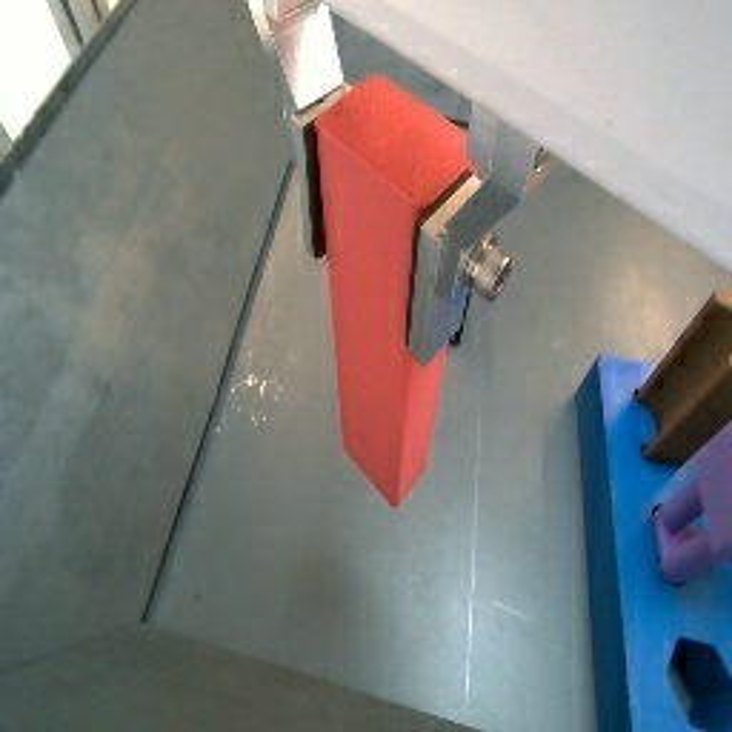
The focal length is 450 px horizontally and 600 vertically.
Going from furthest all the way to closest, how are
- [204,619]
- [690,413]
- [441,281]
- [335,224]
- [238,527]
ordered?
[238,527] > [204,619] > [690,413] > [335,224] > [441,281]

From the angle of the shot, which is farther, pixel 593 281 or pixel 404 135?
pixel 593 281

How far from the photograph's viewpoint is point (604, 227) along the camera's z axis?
0.52 m

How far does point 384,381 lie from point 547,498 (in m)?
0.28

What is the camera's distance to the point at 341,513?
38.4cm

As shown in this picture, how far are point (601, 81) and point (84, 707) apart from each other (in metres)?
0.34

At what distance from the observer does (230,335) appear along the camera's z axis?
1.466 ft

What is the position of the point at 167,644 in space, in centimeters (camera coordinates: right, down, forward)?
(-14.1, 15.5, 32.8)

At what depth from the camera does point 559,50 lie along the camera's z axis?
0.06m

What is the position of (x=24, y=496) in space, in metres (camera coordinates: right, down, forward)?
(-0.230, 0.067, 0.304)

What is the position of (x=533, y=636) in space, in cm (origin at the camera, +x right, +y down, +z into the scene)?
(13.5, 15.7, 34.2)

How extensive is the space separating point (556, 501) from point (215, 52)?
0.50m

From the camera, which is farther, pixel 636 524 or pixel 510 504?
pixel 510 504

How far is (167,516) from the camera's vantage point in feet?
1.22

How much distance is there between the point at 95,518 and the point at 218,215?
0.25 m

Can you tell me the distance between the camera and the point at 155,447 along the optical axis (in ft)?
1.23

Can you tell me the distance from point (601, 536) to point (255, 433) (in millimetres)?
298

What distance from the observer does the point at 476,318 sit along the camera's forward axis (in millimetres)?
467

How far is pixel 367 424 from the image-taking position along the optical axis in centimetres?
20.2

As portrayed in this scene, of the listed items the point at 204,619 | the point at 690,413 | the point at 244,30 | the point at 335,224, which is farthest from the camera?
the point at 244,30

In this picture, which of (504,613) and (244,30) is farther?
(244,30)

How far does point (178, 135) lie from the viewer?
0.45 m

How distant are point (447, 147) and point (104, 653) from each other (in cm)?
33.8
